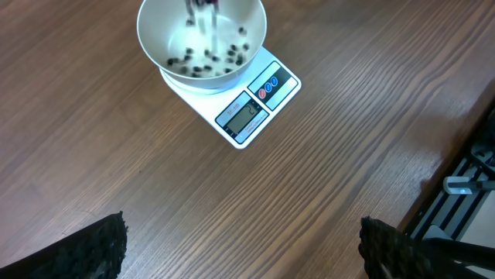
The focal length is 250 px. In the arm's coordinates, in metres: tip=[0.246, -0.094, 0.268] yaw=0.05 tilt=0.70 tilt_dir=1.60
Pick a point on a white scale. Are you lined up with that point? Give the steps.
White scale: pixel (240, 108)
Going straight down, the gripper lands at: (243, 209)
Offset right in the picture ≈ -0.009 m
Offset up in the picture ≈ 0.149 m
Picture right, in the arm's axes = (cos(yaw), sin(yaw)) = (cos(0.05), sin(0.05)) = (0.999, 0.050)
Picture up, in the arm's axes = (-sin(yaw), cos(yaw)) = (-0.050, 0.999)
Move = offset right × picture right + offset up × picture up = -0.009 × (0.999, 0.050) + 0.149 × (-0.050, 0.999) = (-0.016, 0.148) m
Goal = tip + move = (0.246, -0.094) + (-0.016, 0.148) = (0.230, 0.054) m
Length of the move = √((-0.016)² + 0.148²) = 0.149 m
Lined up (within 0.02 m)? 0.149 ≥ 0.02, so no
